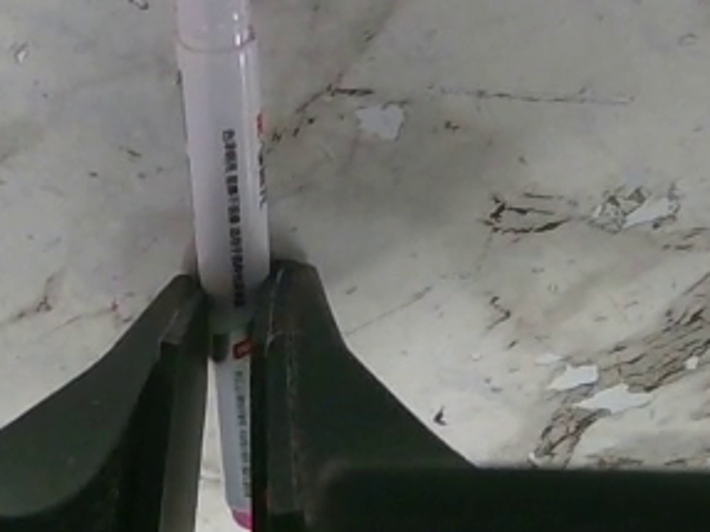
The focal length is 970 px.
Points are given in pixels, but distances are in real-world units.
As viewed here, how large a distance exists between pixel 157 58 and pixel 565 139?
0.06 metres

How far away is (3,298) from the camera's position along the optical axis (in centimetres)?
14.6

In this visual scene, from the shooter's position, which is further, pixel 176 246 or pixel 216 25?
pixel 176 246

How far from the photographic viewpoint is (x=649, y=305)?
0.16 m

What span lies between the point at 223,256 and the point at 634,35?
0.06 meters

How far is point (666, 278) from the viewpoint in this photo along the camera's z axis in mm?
159

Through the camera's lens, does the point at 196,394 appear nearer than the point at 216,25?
No

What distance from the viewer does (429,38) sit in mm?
122

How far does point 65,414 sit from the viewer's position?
0.09m

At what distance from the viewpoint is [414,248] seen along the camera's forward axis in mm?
148

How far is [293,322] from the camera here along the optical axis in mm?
118

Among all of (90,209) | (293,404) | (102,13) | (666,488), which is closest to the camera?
(666,488)

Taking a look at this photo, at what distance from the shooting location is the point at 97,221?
0.450 feet

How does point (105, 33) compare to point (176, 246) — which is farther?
point (176, 246)

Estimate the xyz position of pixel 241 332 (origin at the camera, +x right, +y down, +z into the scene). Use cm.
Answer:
(-1.7, 1.0, 14.5)

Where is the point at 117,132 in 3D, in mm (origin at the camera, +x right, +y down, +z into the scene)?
(-32, -18, 127)

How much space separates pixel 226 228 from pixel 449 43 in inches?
1.52

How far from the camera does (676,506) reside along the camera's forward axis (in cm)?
3.5

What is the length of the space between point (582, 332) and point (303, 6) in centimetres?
7.9

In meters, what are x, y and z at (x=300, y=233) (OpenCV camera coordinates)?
(-0.008, -0.005, 0.143)

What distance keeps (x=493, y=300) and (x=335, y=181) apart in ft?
0.12

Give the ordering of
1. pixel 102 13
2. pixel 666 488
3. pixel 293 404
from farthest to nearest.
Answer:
pixel 102 13, pixel 293 404, pixel 666 488

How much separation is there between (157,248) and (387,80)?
0.141ft
